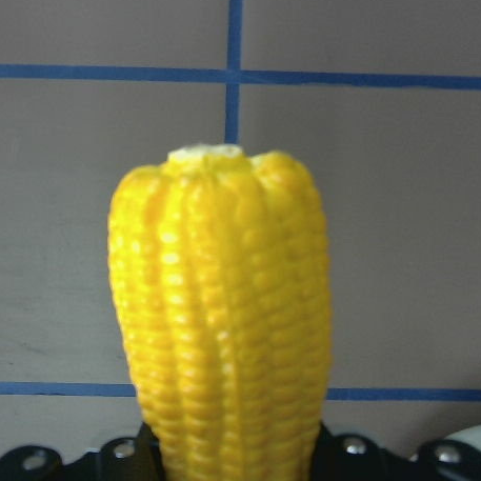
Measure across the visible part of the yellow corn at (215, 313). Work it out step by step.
Real span ≈ 4.7 cm
Opposite edges: (117, 313), (329, 313)
Apparent span = 329 - 117 = 212 px
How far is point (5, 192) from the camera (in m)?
0.357
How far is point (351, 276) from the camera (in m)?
0.365
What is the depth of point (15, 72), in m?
0.348
